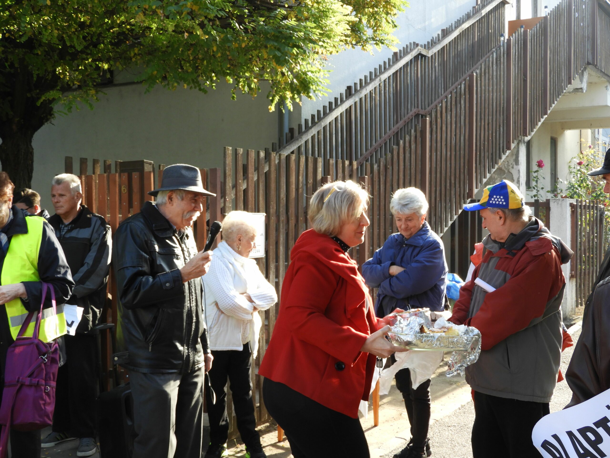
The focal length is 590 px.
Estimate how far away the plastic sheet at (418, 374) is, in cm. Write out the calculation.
Edge pixels: (380, 372), (440, 362)
Physical span ~ 35.0 cm
Span in the image = sqrt((440 - 380)**2 + (372 - 362)**2) = 61 px
Depth = focal length * physical span / span in the image = 590 * 35.0 / 61 = 338.5 cm
